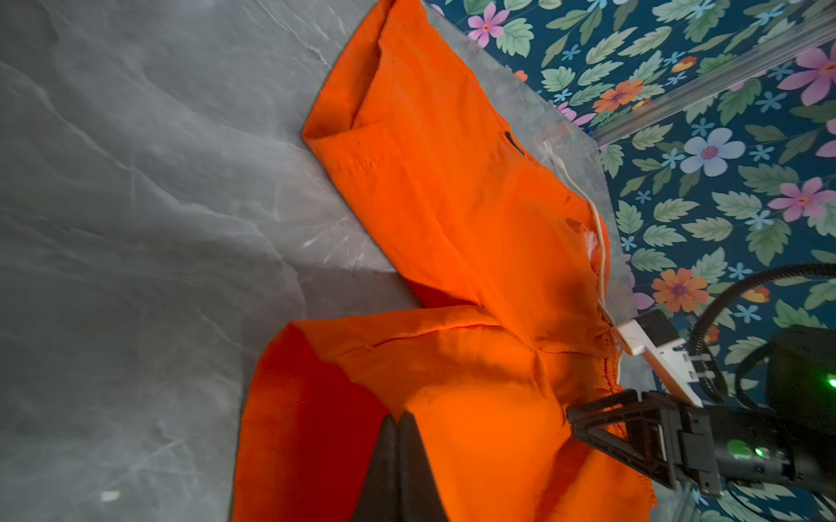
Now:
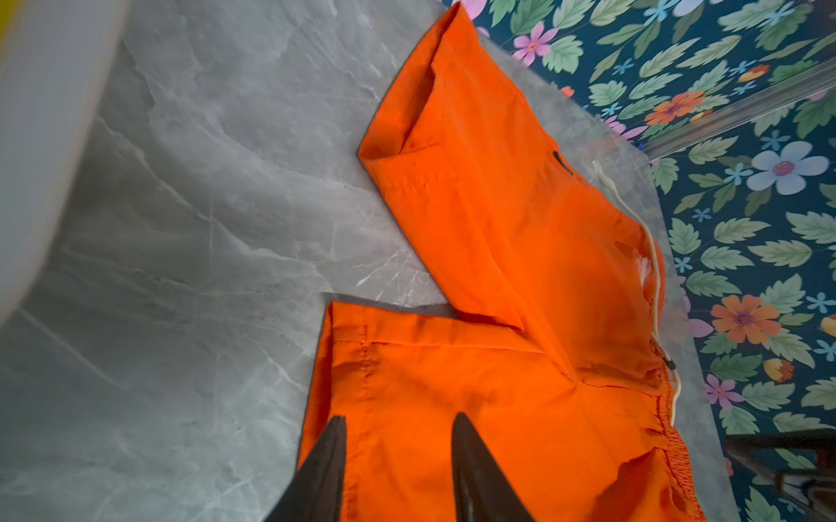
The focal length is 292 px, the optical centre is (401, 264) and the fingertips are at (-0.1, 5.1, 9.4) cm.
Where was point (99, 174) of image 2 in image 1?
out of view
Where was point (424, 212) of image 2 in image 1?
[372, 192]
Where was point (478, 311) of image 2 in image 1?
[432, 285]
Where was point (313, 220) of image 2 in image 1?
[253, 179]
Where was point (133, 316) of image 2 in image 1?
[38, 267]
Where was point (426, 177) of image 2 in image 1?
[373, 156]
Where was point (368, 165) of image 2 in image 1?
[311, 144]
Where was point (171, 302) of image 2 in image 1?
[84, 254]
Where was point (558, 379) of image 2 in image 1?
[517, 350]
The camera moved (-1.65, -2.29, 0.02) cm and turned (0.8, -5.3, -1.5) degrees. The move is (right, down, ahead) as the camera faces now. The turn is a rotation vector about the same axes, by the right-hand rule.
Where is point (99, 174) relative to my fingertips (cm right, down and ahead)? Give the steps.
Same point in image 1: out of view, so can't triangulate
Depth by eye: about 13.6 cm
Right of the camera: about -14.1 cm
Down from the camera: about -3.9 cm
Offset = (right, down, depth) - fingertips = (-14.1, -3.9, 13.6) - (-0.1, 5.1, 9.4) = (-14.0, -9.0, 4.2) cm
Between the fingers? no
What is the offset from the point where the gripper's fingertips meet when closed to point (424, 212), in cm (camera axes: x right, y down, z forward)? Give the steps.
Same point in image 1: (372, 192)
Lens distortion: small, but non-square pixels can throw off triangulation
Depth by eye: about 20.8 cm
Right of the camera: about 1.6 cm
Down from the camera: about -3.4 cm
Offset = (right, down, depth) - fingertips = (1.6, -3.4, 20.8) - (-0.1, 5.1, 9.4) = (1.7, -8.5, 11.4) cm
Between the fingers? no
